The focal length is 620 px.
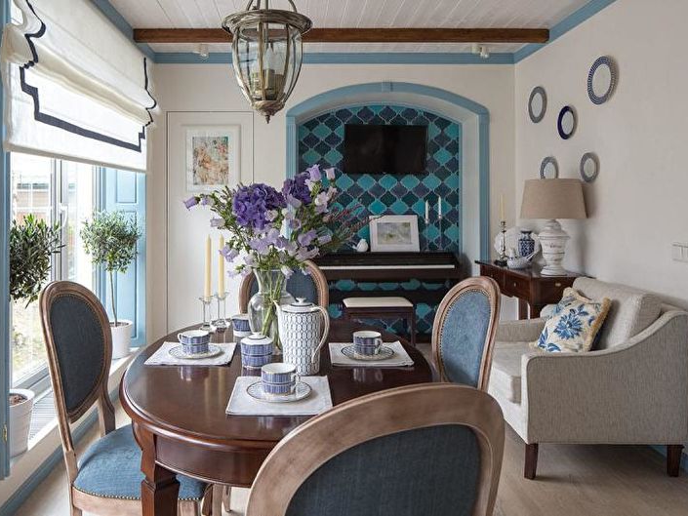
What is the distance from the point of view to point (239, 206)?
1768mm

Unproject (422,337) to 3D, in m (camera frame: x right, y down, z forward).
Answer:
(0.74, 0.75, 5.84)

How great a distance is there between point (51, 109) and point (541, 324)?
9.92 ft

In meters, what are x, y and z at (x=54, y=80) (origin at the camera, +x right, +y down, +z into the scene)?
(-1.40, -0.86, 2.98)

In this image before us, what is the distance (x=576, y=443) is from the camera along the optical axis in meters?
2.97

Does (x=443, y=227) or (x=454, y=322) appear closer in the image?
(x=454, y=322)

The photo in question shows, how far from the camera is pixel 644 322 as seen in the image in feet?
9.87

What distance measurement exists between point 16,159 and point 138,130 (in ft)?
4.33

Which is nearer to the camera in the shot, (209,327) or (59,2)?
(209,327)

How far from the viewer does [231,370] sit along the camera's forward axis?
1.89 meters

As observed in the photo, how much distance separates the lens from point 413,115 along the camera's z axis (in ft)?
19.2

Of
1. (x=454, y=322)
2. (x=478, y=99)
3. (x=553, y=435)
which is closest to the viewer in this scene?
(x=454, y=322)

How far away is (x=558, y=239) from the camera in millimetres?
4018

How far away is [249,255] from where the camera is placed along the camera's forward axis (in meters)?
1.90

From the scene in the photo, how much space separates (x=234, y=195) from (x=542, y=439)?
6.52 feet

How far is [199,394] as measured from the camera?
164cm

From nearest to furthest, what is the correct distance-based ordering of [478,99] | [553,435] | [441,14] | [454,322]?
1. [454,322]
2. [553,435]
3. [441,14]
4. [478,99]

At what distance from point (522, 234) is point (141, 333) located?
3.11 metres

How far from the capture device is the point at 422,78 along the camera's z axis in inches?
207

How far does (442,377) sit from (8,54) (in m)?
2.14

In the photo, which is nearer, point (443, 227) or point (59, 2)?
point (59, 2)

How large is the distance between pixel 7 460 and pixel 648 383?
2.87 meters

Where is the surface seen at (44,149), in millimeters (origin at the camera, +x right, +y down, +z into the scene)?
(-1390, -503, 2866)
